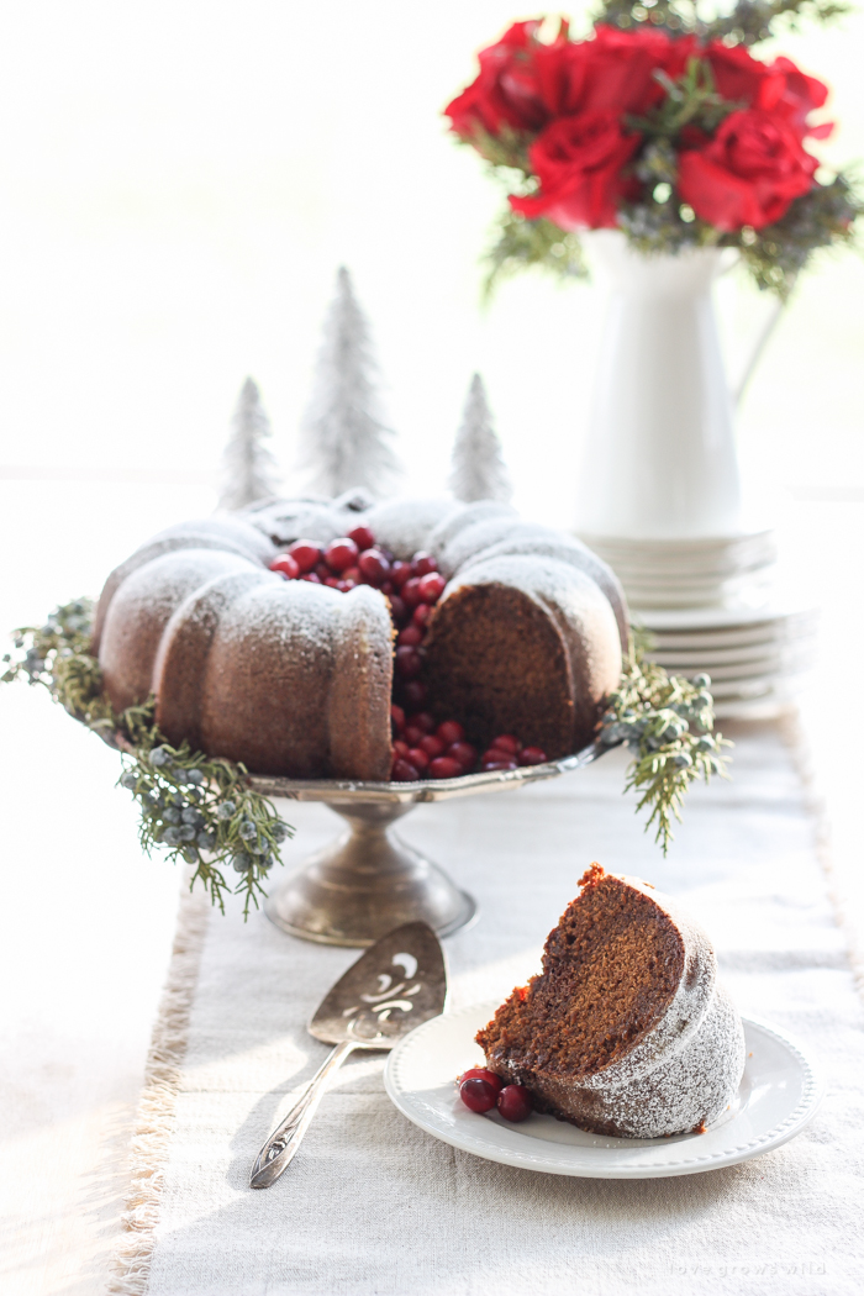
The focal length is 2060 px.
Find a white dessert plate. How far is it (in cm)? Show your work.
Location: (599, 1155)
Endpoints: (389, 1092), (809, 1120)
Size in the image = sqrt((809 - 389)^2 + (1120 - 1092)^2) = 421 px
Actual size: about 16.6 cm
Distance from the camera = focal length * actual size / size in the image = 2060 * 16.6 / 421 = 81.2 cm
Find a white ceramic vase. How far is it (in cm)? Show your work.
Location: (659, 404)
Endpoints: (657, 256), (662, 538)
Size in the image = sqrt((662 - 657)^2 + (538 - 256)^2) = 282 px
Actual size: about 17.2 cm
Distance from the camera = focal length * actual size / size in the image = 2060 * 17.2 / 282 = 125.6 cm
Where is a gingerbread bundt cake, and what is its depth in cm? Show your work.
Location: (342, 637)
Endpoints: (94, 641), (626, 628)
Size in the image = sqrt((626 - 94)^2 + (641 - 628)^2) = 532 px
Actual size: about 25.3 cm
Distance from the camera = focal length * actual size / size in the image = 2060 * 25.3 / 532 = 98.0 cm
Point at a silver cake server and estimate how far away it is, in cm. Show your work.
Location: (363, 1025)
Endpoints: (249, 1183), (430, 928)
Size in the image = sqrt((430 - 249)^2 + (1183 - 928)^2) = 313 px
Actual size: about 14.0 cm
Distance from the camera = focal length * actual size / size in the image = 2060 * 14.0 / 313 = 92.1 cm
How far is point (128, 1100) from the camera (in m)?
0.874
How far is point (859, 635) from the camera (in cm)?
146.1
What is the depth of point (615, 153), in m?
1.151
